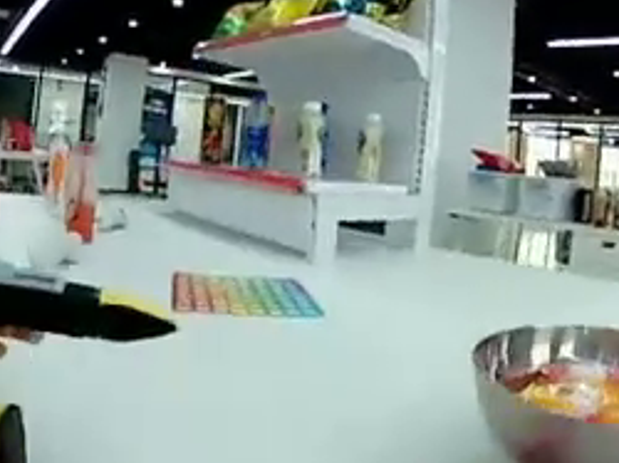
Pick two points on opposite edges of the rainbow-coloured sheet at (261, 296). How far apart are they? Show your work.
Real size ≈ 21.0 cm
Edges: (174, 292), (315, 299)
Apparent size = sqrt((315 - 174)^2 + (299 - 292)^2) = 141 px
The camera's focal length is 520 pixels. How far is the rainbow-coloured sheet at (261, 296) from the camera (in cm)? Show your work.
Distance = focal length * real size / apparent size = 520 * 21.0 / 141 = 77.4 cm
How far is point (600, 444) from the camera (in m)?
0.22
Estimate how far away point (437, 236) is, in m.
3.11
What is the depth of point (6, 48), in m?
6.04
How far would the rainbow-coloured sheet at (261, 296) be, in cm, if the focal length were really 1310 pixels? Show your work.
Distance = focal length * real size / apparent size = 1310 * 21.0 / 141 = 195.1 cm
